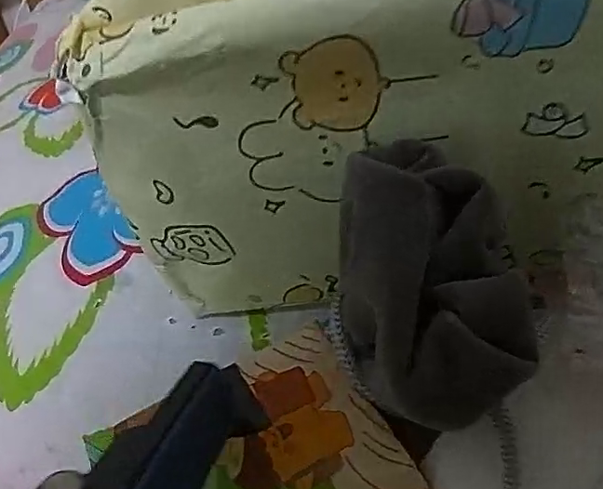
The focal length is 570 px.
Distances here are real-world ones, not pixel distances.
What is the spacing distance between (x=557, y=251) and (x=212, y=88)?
0.337ft

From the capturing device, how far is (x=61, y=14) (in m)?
0.441

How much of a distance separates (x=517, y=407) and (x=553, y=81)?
2.76 inches

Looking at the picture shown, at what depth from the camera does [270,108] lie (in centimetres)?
11.7

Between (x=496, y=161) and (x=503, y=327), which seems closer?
(x=503, y=327)

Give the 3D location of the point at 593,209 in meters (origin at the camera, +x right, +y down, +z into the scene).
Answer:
(0.071, -0.008, 0.127)

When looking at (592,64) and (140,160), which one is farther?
(140,160)

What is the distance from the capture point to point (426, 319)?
0.096 metres

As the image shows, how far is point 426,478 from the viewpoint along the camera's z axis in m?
0.113

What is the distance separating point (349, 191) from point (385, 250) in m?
0.015

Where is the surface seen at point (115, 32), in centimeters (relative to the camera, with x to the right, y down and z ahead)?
(-4.0, -4.2, 10.8)

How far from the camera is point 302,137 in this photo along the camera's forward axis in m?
0.123

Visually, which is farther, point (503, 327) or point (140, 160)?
point (140, 160)

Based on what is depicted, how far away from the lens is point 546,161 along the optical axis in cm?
12.5

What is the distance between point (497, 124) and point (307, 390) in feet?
0.242

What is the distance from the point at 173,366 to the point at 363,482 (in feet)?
0.267

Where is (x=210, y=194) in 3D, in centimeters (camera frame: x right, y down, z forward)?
(-2.1, -1.1, 13.2)

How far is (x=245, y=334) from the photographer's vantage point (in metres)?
0.176

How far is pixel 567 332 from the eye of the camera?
11.4 centimetres

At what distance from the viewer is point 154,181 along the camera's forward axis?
130 millimetres

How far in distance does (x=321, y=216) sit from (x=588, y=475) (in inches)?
3.38
